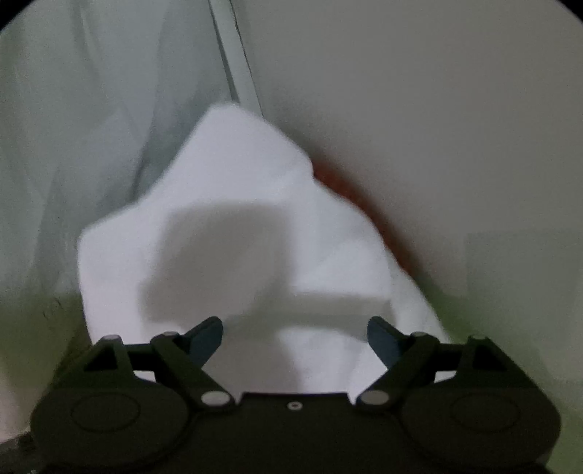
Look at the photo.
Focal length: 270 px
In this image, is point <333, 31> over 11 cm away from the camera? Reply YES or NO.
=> YES
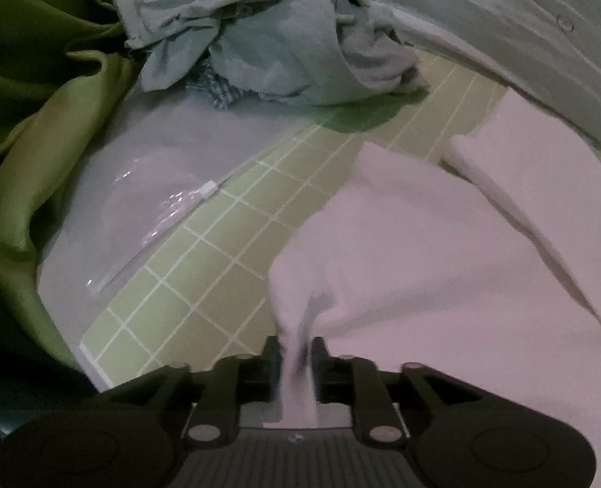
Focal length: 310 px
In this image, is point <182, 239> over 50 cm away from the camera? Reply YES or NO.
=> NO
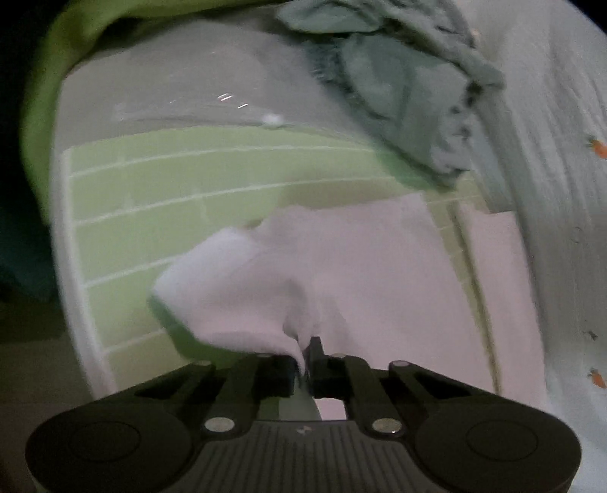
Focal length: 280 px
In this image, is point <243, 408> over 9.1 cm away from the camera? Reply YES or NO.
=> NO
